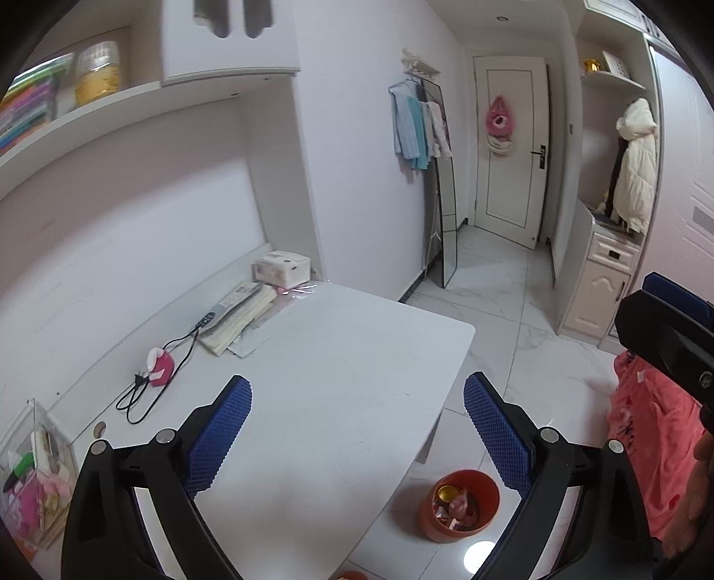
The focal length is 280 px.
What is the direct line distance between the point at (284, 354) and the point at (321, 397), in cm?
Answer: Approximately 13.4 cm.
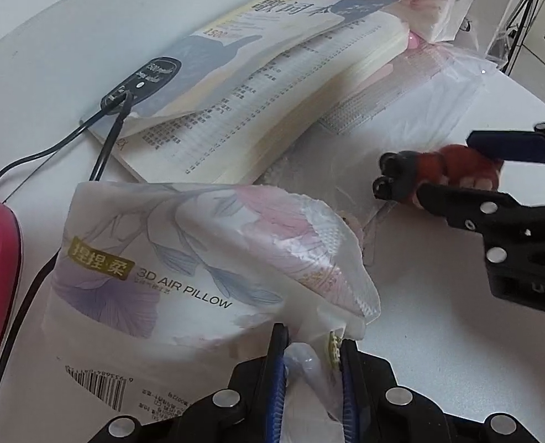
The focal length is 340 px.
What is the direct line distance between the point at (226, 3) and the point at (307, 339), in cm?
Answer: Approximately 27.0 cm.
